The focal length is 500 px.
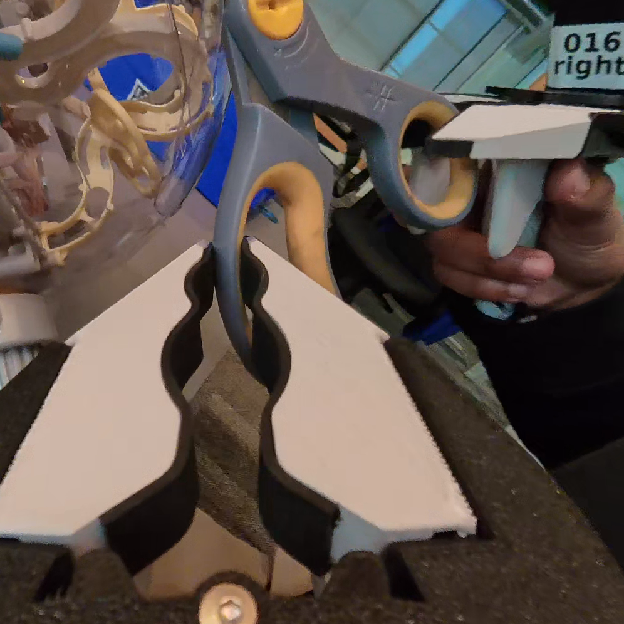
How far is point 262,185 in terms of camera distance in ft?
0.439

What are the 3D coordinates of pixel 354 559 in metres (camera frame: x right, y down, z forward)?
(0.004, 0.029, 0.063)

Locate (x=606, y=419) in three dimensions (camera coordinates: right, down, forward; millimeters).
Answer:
(174, 64, 346)

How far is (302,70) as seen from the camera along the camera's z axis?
12.7 cm

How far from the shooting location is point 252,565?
0.265 metres

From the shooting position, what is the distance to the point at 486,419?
0.085m

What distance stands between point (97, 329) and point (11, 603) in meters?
0.050

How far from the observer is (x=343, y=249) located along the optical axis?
91.00 inches

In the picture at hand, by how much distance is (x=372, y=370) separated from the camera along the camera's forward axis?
3.61 inches

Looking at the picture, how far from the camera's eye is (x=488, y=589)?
0.208 ft

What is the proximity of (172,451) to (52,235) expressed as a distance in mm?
77

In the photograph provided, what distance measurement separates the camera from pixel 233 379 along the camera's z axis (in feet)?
5.409

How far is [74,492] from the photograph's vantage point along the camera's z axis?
6.5cm

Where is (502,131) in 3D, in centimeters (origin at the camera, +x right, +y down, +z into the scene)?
(6.1, -6.1, 18.0)
